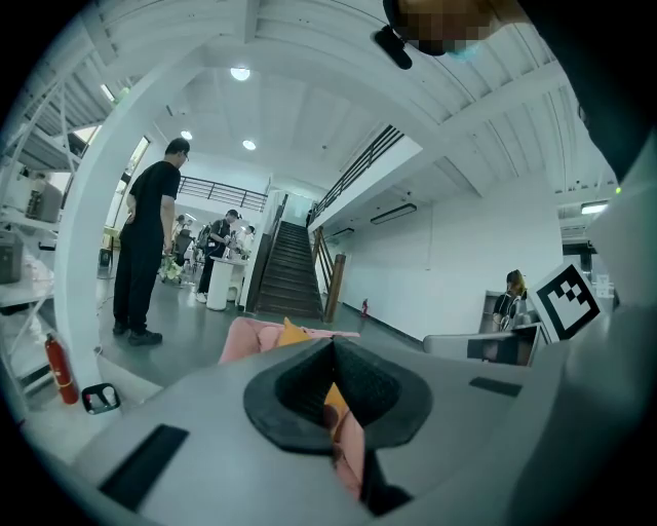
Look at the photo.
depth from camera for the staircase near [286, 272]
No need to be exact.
The depth of the staircase near [286, 272] is 3.62 m.

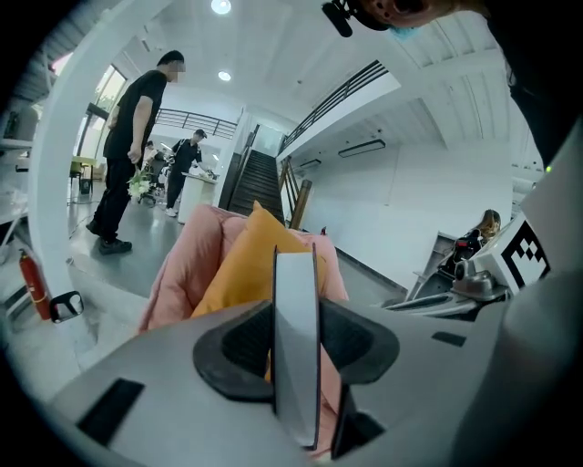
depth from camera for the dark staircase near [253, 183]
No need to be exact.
The depth of the dark staircase near [253, 183] is 3.70 m.

